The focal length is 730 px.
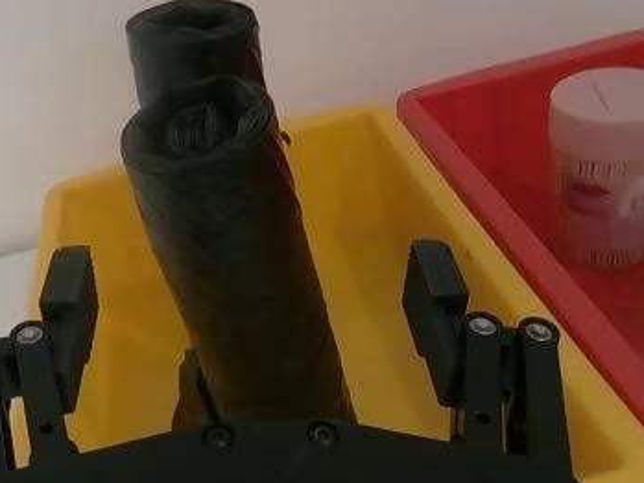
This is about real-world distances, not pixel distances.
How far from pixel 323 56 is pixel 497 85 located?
104mm

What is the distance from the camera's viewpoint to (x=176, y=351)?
0.39 meters

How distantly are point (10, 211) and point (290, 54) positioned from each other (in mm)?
214

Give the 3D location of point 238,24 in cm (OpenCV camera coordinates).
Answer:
(-3.1, -8.2, 26.9)

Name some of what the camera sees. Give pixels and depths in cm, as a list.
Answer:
- garbage bag (240,262): 19.3 cm

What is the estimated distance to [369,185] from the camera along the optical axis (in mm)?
431

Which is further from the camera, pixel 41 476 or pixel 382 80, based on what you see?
pixel 382 80

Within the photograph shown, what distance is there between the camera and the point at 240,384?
219 mm

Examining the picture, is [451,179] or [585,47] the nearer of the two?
[451,179]

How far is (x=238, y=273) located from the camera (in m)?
0.20

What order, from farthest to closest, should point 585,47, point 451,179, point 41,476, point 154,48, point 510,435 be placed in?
1. point 585,47
2. point 451,179
3. point 154,48
4. point 510,435
5. point 41,476

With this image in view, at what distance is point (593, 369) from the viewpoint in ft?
0.79

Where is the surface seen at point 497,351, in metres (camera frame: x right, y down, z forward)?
(0.035, 0.022, 0.155)

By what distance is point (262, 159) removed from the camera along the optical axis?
18.4cm

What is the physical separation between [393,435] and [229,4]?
0.679 feet

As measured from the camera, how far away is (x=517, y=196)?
44.8 centimetres

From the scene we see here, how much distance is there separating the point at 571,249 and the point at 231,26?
8.66 inches

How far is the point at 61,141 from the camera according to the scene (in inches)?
17.71
